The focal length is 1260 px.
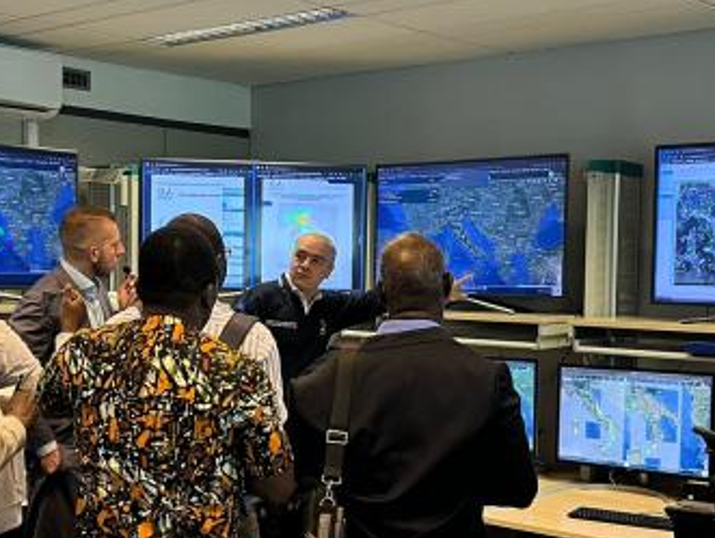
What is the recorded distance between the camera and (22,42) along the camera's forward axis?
6.19 m

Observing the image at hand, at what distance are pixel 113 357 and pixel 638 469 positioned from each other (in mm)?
2591

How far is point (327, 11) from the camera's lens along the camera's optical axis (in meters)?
5.32

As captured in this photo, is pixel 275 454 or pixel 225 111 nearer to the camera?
pixel 275 454

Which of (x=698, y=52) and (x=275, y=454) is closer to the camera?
(x=275, y=454)

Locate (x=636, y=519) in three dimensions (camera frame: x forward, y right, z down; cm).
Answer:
(390, 88, 79)

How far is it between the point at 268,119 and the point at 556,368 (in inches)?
131

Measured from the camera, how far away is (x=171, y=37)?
602cm

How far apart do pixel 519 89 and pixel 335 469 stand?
404 centimetres

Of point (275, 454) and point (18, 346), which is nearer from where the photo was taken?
point (275, 454)

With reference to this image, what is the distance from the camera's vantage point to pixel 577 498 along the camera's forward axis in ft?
14.0

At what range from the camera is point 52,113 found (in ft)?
20.9

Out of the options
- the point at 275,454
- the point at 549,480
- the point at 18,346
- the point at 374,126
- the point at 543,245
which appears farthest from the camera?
the point at 374,126

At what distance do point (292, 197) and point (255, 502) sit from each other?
2.87m

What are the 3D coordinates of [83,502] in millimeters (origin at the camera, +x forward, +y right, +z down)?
(2245, -487, 415)

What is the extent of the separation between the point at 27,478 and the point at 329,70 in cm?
391

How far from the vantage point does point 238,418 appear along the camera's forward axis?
2.18 meters

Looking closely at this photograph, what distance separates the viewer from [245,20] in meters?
5.57

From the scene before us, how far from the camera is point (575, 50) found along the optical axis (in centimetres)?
590

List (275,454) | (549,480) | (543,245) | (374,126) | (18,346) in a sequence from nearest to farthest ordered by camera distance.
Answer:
(275,454) → (18,346) → (549,480) → (543,245) → (374,126)

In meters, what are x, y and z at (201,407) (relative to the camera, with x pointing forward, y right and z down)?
(2.16, -0.27, 0.24)

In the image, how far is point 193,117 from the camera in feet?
23.7

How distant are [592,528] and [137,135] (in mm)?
3987
